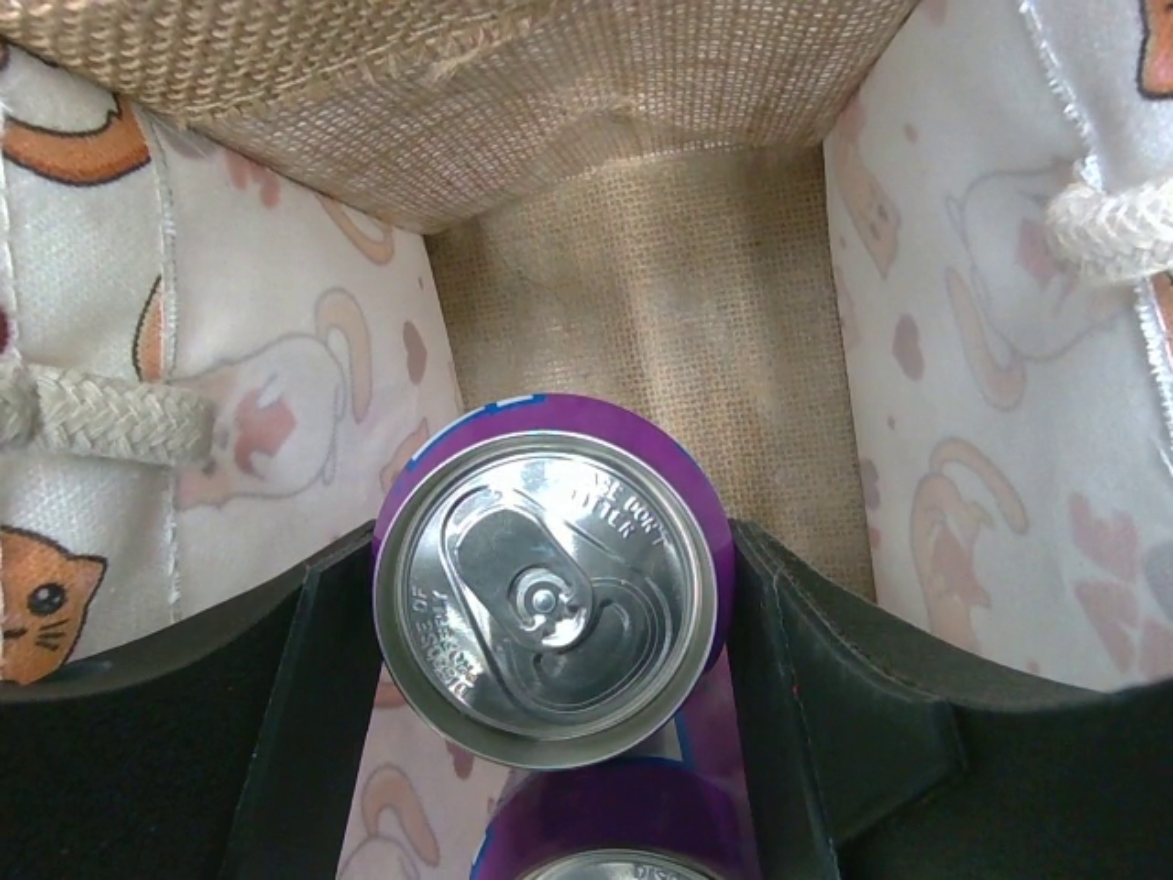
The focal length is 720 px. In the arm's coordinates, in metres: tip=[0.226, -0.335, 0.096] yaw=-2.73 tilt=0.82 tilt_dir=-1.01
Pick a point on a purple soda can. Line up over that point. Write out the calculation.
Purple soda can: pixel (547, 596)
Spot straight below the gripper: (558, 538)
Error right in the image ≈ 0.006 m
Error up in the image ≈ -0.001 m
Image right, in the arm's axes = (cos(yaw), sin(yaw)) = (cos(-2.73), sin(-2.73)) = (-0.916, -0.400)
Image up, in the arm's axes = (-sin(yaw), cos(yaw)) = (0.400, -0.916)
Move = error right × image right + error up × image up = 0.006 × (-0.916, -0.400) + (-0.001) × (0.400, -0.916) = (-0.006, -0.001) m
Goal = tip + move = (0.226, -0.335) + (-0.006, -0.001) = (0.220, -0.336) m
Distance to move = √((-0.006)² + (-0.001)²) = 0.006 m
Lined up before moving (within 0.02 m)? 0.006 < 0.02, so yes
